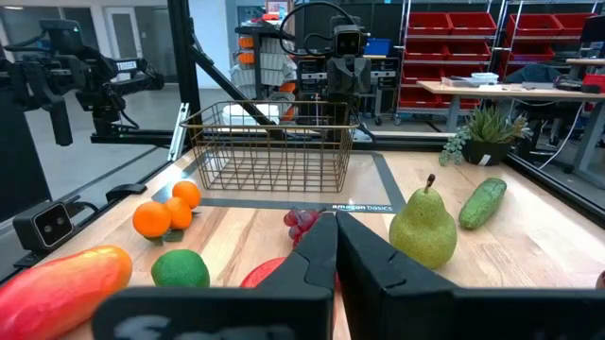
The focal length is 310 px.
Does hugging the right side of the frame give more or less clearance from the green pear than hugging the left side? Less
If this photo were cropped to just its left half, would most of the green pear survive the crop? No
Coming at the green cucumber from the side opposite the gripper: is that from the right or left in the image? Right
